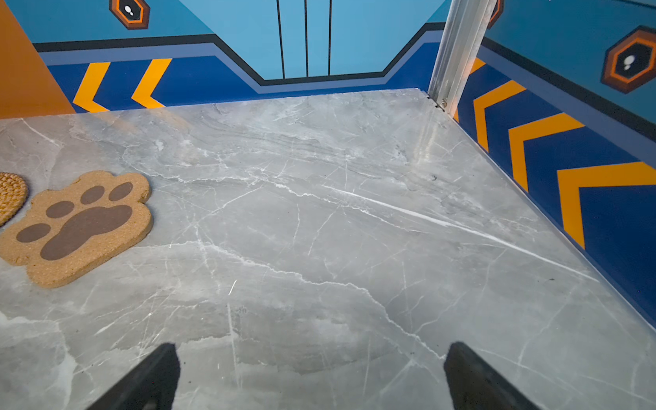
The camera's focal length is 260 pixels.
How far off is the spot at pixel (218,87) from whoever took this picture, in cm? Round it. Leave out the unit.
41
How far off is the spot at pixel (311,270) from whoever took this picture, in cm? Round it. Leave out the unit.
21
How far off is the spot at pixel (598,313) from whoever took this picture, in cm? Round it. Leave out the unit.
20
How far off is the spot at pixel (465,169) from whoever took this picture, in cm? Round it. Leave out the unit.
30
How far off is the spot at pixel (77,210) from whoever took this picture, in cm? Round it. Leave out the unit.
23
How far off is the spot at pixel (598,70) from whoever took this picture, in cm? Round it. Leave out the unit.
26
